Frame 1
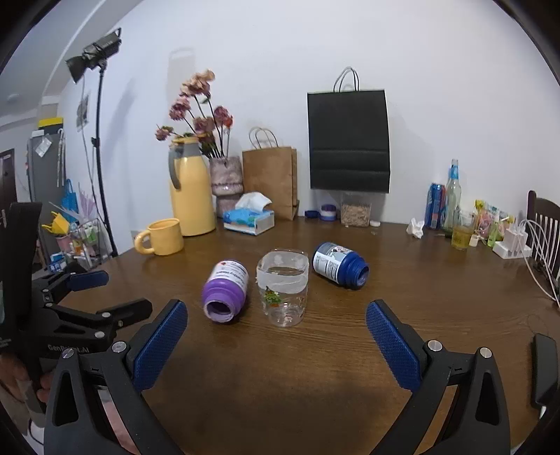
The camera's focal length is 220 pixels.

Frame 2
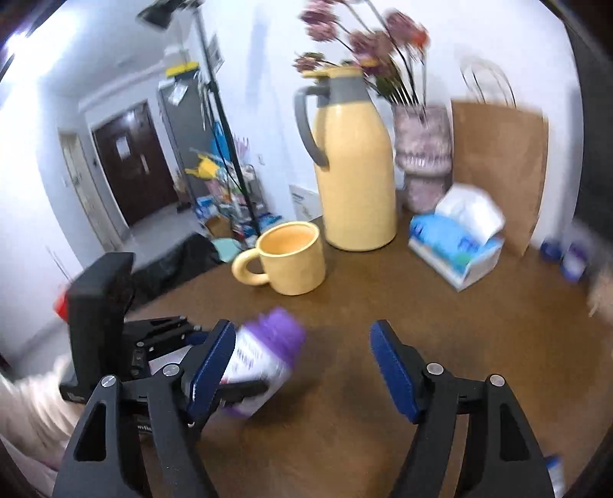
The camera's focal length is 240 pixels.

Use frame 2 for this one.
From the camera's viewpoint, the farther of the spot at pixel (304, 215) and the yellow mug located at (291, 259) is the spot at pixel (304, 215).
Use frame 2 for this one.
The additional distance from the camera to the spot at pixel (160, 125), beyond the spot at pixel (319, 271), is 254.4 cm.
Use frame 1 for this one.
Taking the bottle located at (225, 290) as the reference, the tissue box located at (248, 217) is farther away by 35.1 cm.
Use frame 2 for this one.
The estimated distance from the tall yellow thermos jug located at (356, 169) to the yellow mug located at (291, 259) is 16.3 cm.
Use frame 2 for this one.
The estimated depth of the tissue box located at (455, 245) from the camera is 28.2 cm.
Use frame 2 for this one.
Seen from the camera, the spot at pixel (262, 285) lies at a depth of 38.5 cm.
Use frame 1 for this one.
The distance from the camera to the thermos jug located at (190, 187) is 59.4 cm.
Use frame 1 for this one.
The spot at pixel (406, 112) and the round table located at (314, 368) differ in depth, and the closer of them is the round table located at (314, 368).
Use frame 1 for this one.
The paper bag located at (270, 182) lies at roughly 76.3 cm from the camera.
